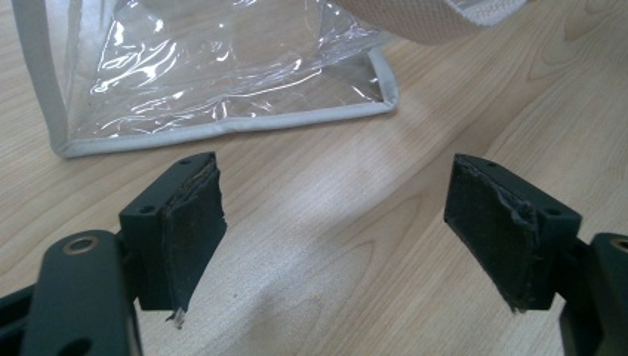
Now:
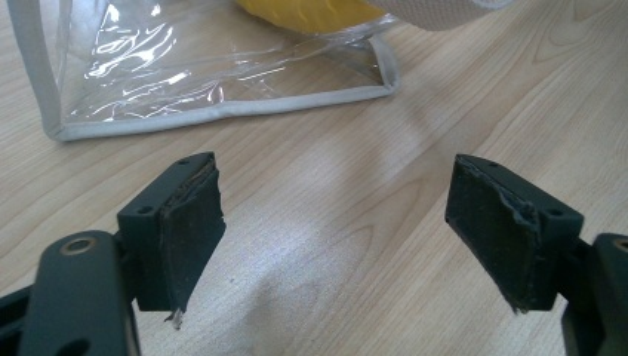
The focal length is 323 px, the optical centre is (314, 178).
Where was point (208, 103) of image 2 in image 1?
[211, 119]
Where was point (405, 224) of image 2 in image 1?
[405, 239]
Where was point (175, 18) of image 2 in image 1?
[178, 35]
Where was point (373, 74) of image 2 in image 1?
[373, 91]
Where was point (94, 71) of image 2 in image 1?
[99, 88]
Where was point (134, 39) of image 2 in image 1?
[138, 55]
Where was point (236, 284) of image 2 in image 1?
[239, 299]
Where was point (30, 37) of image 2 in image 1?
[41, 57]
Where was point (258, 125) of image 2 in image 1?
[260, 141]
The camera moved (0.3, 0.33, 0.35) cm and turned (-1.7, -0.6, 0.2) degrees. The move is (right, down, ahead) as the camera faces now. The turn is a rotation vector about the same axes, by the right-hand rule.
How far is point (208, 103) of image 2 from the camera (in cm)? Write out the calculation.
Match in image 1: (211, 119)
Lens distortion: small
Without the rotation = (211, 119) rotated by (1.7, 0.6, -0.2) degrees = (214, 110)
Parallax in y = 110 − 103 = 7 px, too small to triangulate
Depth by eye ≈ 19.8 cm
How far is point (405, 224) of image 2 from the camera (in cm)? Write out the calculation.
Match in image 1: (405, 239)
Lens distortion: small
Without the rotation = (405, 239) rotated by (1.7, 0.6, -0.2) degrees = (408, 229)
Parallax in y = 229 − 224 = 5 px, too small to triangulate
Depth by eye ≈ 16.1 cm
